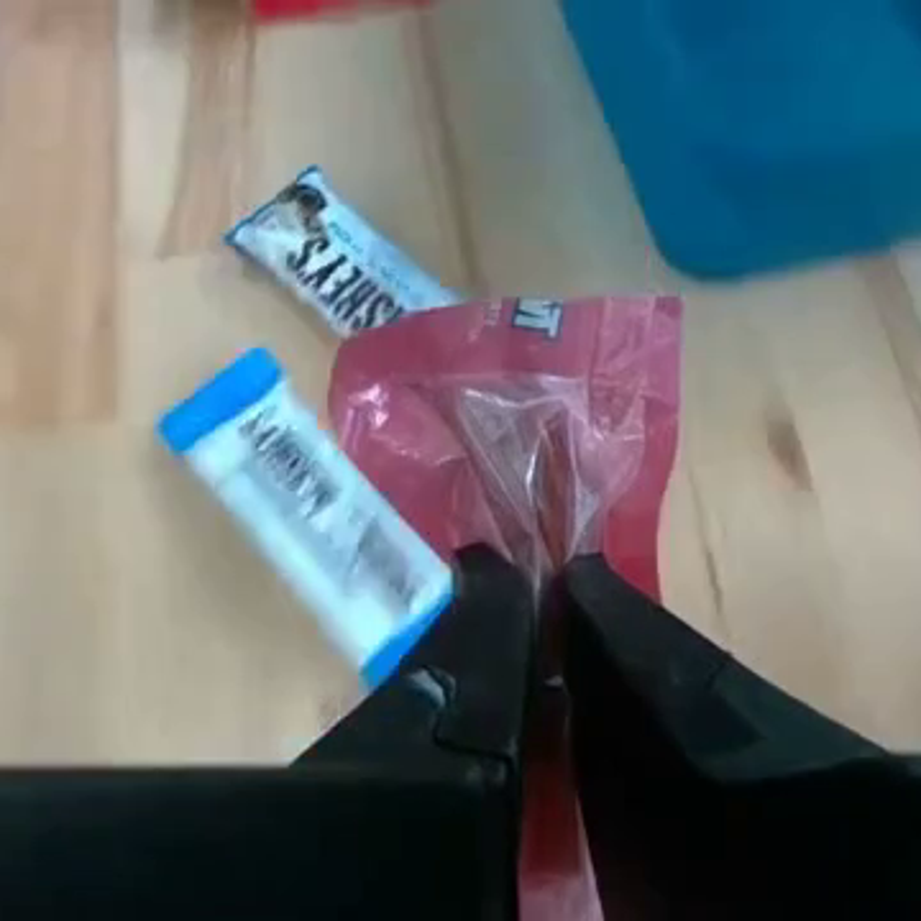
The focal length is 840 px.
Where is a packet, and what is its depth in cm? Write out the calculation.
Position in the image: (308, 239)
Opposite edges: (309, 302), (375, 231)
Span in pixels = √((375 - 309)² + (302 - 231)²) = 97 px
Real span ≈ 2.7 cm
Distance = focal length · real span / span in pixels = 840 · 2.7 / 97 = 23.4 cm
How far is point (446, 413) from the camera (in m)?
0.115
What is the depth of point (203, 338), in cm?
23.0
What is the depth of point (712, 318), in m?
0.230
